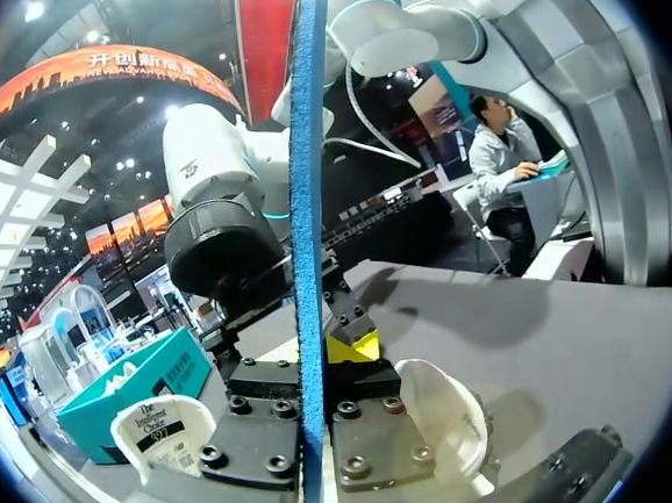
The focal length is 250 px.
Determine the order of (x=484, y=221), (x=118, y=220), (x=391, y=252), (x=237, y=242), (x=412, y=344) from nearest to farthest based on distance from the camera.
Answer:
(x=237, y=242) → (x=412, y=344) → (x=484, y=221) → (x=391, y=252) → (x=118, y=220)

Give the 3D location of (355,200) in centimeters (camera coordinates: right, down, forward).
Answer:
(20.5, -54.2, 257.6)

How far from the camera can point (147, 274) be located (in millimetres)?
4303

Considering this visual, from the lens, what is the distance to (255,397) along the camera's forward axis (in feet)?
0.242

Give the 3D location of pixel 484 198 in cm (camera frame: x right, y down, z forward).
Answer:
(85.8, -30.3, 121.3)

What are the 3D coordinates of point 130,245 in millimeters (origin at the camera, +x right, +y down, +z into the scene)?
(-4699, -115, 4207)

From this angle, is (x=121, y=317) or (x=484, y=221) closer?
(x=484, y=221)

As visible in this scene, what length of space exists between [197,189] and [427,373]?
8.58 inches

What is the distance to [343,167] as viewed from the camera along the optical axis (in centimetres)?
254.0

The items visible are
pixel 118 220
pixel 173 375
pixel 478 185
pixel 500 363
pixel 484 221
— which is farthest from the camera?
pixel 118 220

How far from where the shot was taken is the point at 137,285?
416.0 cm

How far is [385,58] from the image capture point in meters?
0.263

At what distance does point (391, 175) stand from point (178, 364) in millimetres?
2694

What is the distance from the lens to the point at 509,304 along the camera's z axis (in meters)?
0.266

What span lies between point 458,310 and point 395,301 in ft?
0.532

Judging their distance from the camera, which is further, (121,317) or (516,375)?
(121,317)

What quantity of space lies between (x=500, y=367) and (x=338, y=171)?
2.539m

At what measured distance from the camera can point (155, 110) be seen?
310.1cm

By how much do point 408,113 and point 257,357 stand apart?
4.779 metres

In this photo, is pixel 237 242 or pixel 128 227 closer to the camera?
pixel 237 242

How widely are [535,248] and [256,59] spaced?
4577 millimetres

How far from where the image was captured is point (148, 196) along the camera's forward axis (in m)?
4.370

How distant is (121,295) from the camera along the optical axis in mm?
3901
